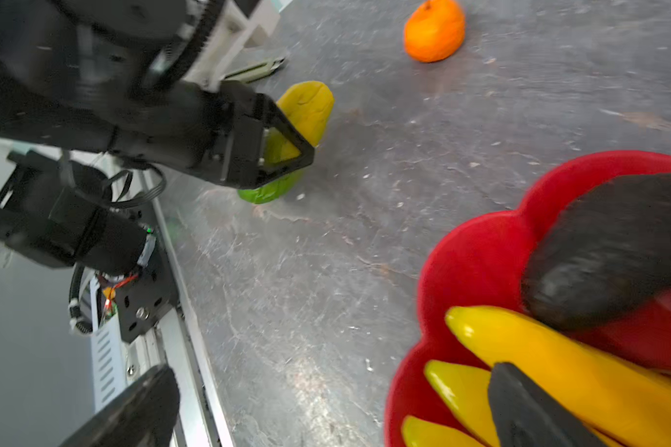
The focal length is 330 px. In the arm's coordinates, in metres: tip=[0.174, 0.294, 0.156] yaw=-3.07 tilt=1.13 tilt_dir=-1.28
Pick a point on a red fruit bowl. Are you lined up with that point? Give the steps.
Red fruit bowl: pixel (473, 269)
Where the gripper would land if lowered straight down: (412, 413)
Gap right in the image ≈ 0.046 m
Gap up in the image ≈ 0.070 m
Image right, in the arm's axes = (cos(yaw), sin(yaw)) = (cos(-3.07), sin(-3.07)) = (-0.997, -0.072)
Image up, in the arm's axes = (-sin(yaw), cos(yaw)) = (0.072, -0.997)
Move = gap right × image right + gap up × image up = 0.046 × (-0.997, -0.072) + 0.070 × (0.072, -0.997) = (-0.041, -0.073) m
Goal = tip + move = (0.174, 0.294) + (-0.041, -0.073) = (0.133, 0.221) m
Distance to move = √((-0.041)² + (-0.073)²) = 0.084 m
Lined up (within 0.02 m)? 0.084 ≥ 0.02, so no
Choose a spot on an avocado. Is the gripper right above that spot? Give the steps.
Avocado: pixel (632, 238)
Where the gripper would land if lowered straight down: (412, 413)
Gap right in the image ≈ 0.117 m
Gap up in the image ≈ 0.060 m
Image right, in the arm's axes = (cos(yaw), sin(yaw)) = (cos(-3.07), sin(-3.07)) = (-0.997, -0.072)
Image up, in the arm's axes = (-sin(yaw), cos(yaw)) = (0.072, -0.997)
Move = gap right × image right + gap up × image up = 0.117 × (-0.997, -0.072) + 0.060 × (0.072, -0.997) = (-0.112, -0.068) m
Goal = tip + move = (0.174, 0.294) + (-0.112, -0.068) = (0.062, 0.226) m
Distance to move = √((-0.112)² + (-0.068)²) = 0.131 m
Lined up (within 0.02 m)? 0.131 ≥ 0.02, so no
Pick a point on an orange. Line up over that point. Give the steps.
Orange: pixel (434, 33)
Where the gripper would land if lowered straight down: (412, 413)
Gap right in the image ≈ 0.064 m
Gap up in the image ≈ 0.296 m
Image right, in the arm's axes = (cos(yaw), sin(yaw)) = (cos(-3.07), sin(-3.07)) = (-0.997, -0.072)
Image up, in the arm's axes = (-sin(yaw), cos(yaw)) = (0.072, -0.997)
Move = gap right × image right + gap up × image up = 0.064 × (-0.997, -0.072) + 0.296 × (0.072, -0.997) = (-0.042, -0.300) m
Goal = tip + move = (0.174, 0.294) + (-0.042, -0.300) = (0.132, -0.006) m
Distance to move = √((-0.042)² + (-0.300)²) = 0.303 m
Lined up before the move (within 0.02 m)? 0.303 ≥ 0.02, so no
